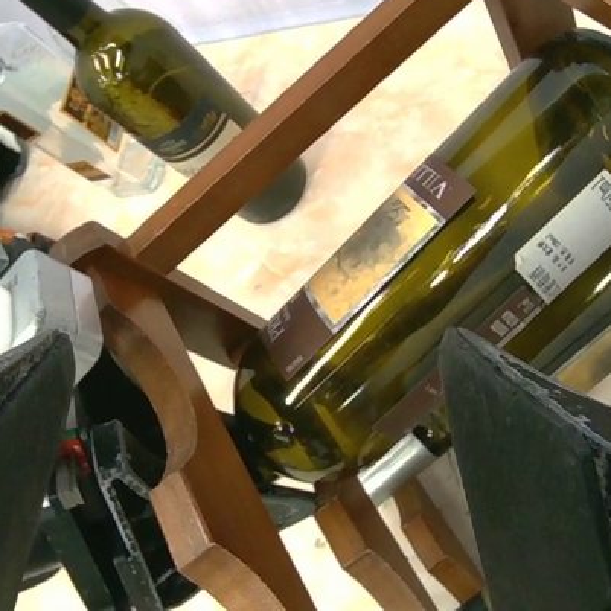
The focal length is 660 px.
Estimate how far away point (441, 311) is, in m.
0.26
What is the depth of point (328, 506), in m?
0.28
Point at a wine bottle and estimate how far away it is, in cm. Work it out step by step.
Pixel: (147, 78)
Endpoints: (76, 72), (138, 9)
Size in the image = sqrt((138 - 76)^2 + (72 - 9)^2) = 88 px
True size ≈ 5.6 cm
Distance from the camera = focal length * true size / size in the image = 660 * 5.6 / 88 = 42.0 cm
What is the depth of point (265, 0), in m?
0.65
